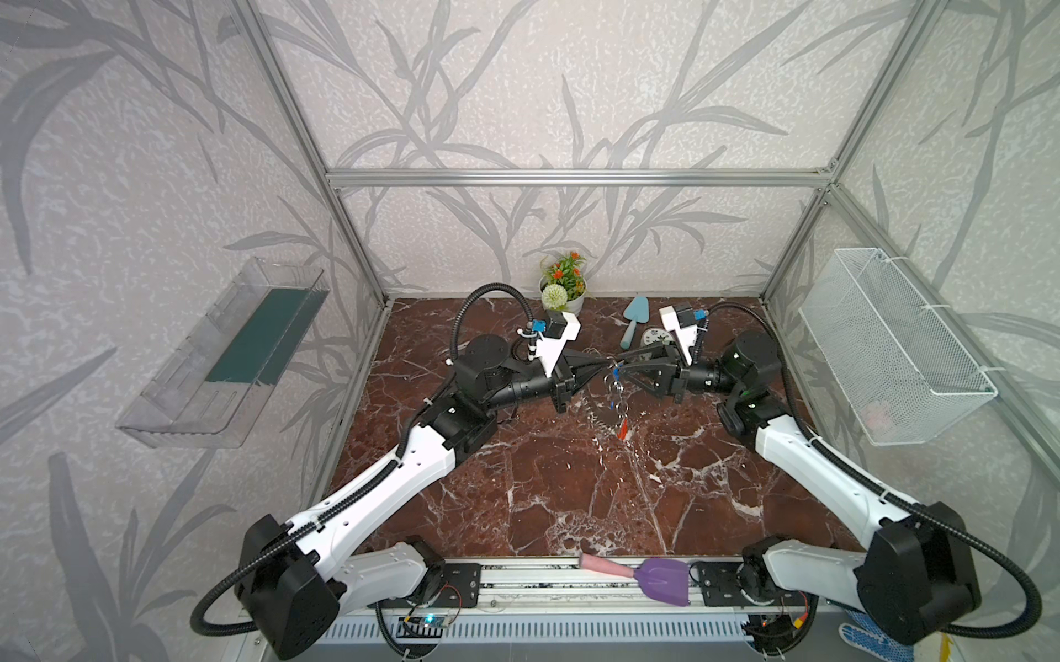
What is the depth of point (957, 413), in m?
0.65
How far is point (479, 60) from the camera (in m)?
0.81
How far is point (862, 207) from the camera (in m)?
0.91
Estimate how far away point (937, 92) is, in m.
0.73
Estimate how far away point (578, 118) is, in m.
0.89
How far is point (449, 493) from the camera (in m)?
0.86
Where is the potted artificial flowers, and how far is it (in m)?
(562, 287), 1.051 m
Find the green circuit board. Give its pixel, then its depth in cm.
(421, 621), 71.8 cm
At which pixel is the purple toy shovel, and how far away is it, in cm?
(666, 581), 75.2 cm
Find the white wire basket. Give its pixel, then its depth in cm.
(899, 383), 79.0 cm
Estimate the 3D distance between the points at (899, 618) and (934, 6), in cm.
96.6
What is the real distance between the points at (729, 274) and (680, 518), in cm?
74.6
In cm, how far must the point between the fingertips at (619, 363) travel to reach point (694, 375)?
11.8
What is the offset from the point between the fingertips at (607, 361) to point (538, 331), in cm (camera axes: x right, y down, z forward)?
-10.5, -4.7, -7.5
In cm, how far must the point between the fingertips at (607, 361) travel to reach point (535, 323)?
15.2
